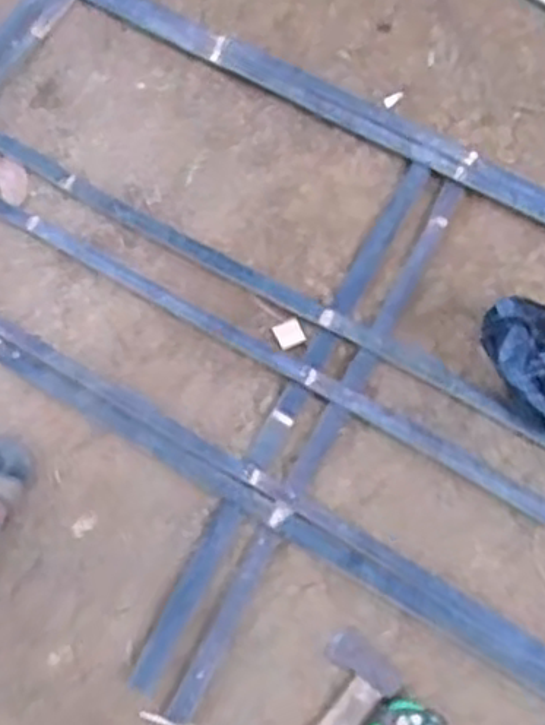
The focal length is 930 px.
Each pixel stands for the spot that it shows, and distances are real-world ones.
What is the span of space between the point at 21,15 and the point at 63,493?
770 millimetres

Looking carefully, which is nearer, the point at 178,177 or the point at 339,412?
the point at 339,412

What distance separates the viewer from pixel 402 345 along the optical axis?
130.5 centimetres

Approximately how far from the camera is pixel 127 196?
1.378 metres

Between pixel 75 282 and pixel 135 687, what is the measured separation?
0.544 metres

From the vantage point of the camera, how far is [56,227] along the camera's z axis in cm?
133.3

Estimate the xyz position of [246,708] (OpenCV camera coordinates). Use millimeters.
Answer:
(-34, 404, 1124)

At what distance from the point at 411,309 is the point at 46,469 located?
21.64 inches

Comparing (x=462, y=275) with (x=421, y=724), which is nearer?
(x=421, y=724)

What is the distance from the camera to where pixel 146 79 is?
143.2cm

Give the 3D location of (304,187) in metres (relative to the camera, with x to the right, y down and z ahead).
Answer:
(0.047, -0.265, 1.399)

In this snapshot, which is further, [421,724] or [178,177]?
[178,177]

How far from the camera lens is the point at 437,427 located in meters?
1.266

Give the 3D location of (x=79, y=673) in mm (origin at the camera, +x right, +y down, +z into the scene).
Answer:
(-234, 372, 1127)

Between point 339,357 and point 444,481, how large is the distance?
211mm

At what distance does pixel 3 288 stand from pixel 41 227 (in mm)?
108

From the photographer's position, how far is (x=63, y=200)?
1351 millimetres

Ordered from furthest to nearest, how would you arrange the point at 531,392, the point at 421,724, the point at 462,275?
1. the point at 462,275
2. the point at 531,392
3. the point at 421,724

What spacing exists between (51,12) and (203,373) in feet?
2.151

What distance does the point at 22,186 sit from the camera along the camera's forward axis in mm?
1360

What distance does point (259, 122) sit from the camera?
1.440 meters

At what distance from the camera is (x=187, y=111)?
142.9 cm

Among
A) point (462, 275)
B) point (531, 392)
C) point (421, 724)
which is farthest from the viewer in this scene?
point (462, 275)
